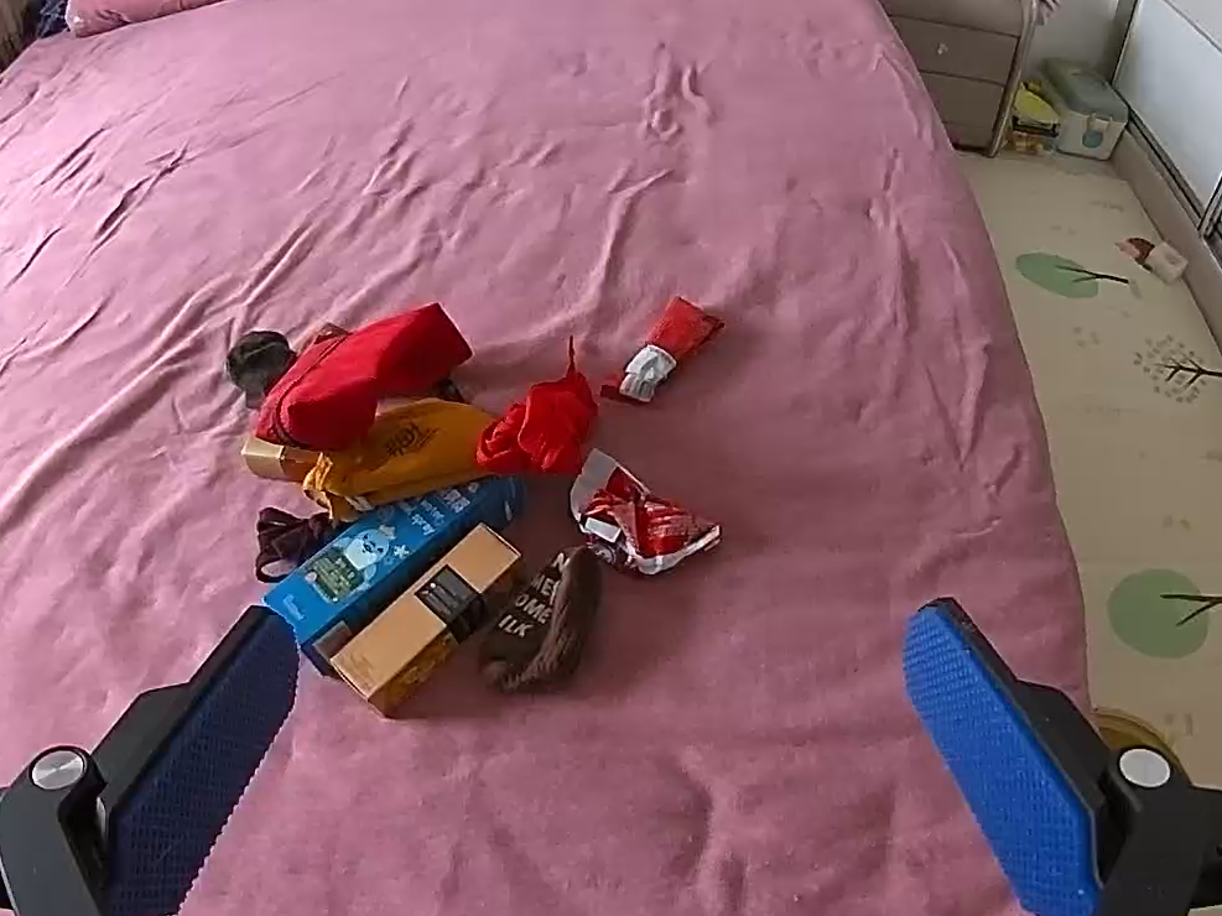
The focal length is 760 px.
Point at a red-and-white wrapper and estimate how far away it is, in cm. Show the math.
Pixel: (643, 534)
Edge pixels: (573, 486), (684, 558)
Span in the image = sqrt((684 - 573)^2 + (558 - 486)^2) = 132 px
True span ≈ 8.5 cm
Distance from the camera = focal length * true span / span in the image = 760 * 8.5 / 132 = 48.9 cm
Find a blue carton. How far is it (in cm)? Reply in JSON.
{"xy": [381, 550], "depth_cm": 43.2}
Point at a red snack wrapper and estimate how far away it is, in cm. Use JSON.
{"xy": [684, 327], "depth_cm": 56.7}
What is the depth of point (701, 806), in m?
0.366
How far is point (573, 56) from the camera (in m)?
0.931
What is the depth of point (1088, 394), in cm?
118.4
